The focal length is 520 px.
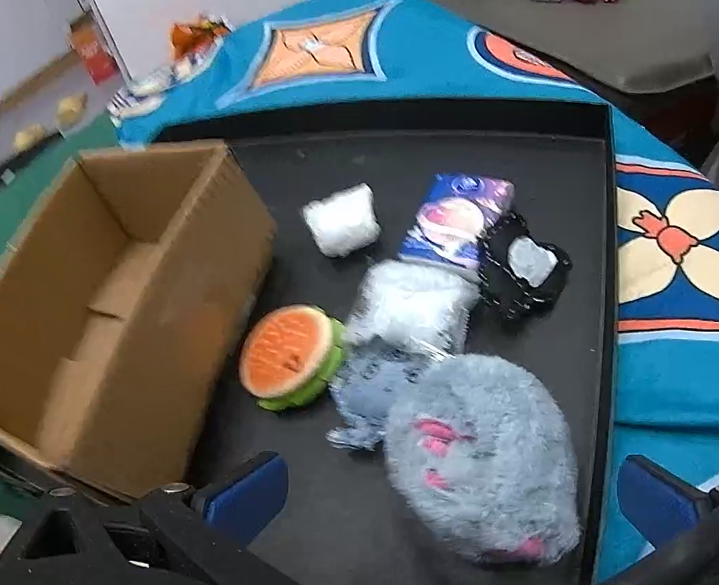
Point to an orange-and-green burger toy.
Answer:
(295, 357)

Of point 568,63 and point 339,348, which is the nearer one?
point 339,348

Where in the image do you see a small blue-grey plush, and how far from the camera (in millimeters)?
(370, 392), 264 millimeters

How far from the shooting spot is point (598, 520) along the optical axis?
0.192 m

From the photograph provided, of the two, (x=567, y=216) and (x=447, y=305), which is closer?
(x=447, y=305)

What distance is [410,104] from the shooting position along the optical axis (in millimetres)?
383

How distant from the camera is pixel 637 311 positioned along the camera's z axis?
26.9 centimetres

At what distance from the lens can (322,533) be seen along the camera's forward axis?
242mm

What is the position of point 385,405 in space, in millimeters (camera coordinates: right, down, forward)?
(12, 57, 258)

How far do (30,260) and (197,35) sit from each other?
120.6cm

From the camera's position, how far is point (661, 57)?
0.454m

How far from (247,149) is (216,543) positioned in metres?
0.429

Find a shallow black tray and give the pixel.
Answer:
[603, 235]

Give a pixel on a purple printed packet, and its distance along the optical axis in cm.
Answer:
(460, 218), 30.8 cm

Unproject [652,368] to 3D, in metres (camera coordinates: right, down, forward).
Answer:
(0.158, 0.040, 0.247)

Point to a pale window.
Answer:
(527,273)

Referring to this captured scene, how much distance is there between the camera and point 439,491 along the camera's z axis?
0.609 feet

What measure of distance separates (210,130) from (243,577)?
46.4cm

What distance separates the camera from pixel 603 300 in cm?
27.6

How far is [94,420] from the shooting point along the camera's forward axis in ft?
0.695

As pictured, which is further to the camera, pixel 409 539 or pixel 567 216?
pixel 567 216

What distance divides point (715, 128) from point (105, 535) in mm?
763
